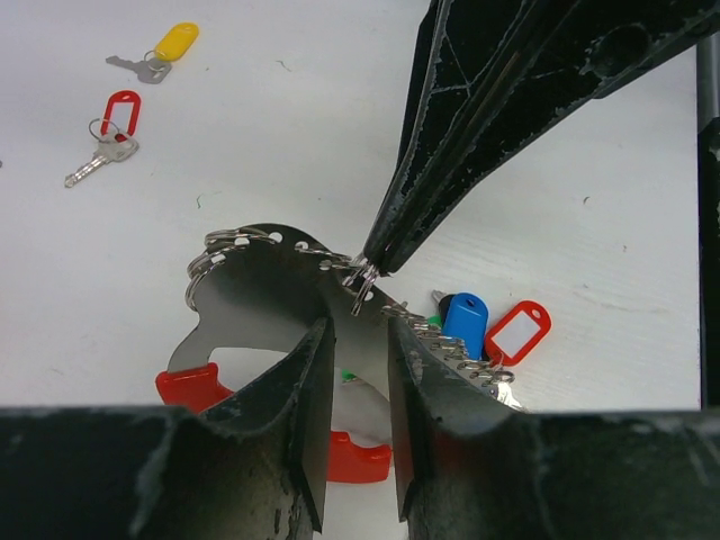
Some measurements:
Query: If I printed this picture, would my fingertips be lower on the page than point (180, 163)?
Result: Yes.
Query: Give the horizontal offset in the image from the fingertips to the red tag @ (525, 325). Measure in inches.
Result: 3.6 in to the right to line up with the red tag @ (525, 325).
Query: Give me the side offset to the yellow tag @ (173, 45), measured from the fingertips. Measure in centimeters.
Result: My estimate is 14.6 cm to the left.
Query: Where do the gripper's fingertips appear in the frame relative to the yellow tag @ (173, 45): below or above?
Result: In the frame, the gripper's fingertips are below the yellow tag @ (173, 45).
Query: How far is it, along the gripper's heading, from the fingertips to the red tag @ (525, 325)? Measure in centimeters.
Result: Approx. 4.9 cm.
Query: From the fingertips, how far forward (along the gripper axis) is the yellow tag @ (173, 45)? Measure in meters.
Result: 0.272 m.
